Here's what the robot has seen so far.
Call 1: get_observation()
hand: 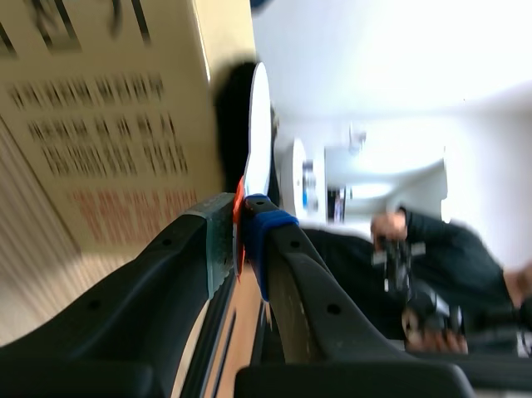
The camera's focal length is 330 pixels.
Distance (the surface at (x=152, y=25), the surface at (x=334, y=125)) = 8.3 feet
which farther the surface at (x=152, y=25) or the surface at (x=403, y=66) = the surface at (x=403, y=66)
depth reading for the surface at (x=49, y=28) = 0.4 feet
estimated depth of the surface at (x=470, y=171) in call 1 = 7.5 feet
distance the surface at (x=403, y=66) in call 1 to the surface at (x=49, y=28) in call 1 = 6.4 feet
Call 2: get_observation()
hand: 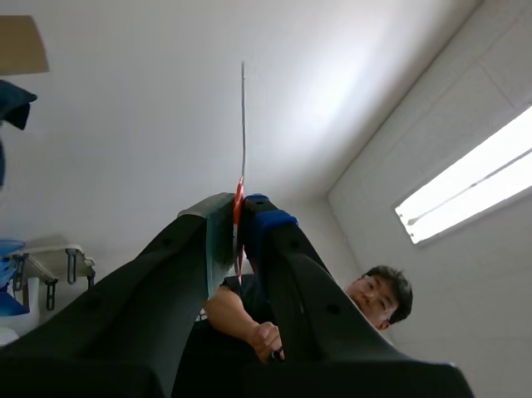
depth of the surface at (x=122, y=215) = 6.2 feet
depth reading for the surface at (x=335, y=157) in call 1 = 8.7 feet
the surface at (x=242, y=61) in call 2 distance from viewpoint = 3.9 feet
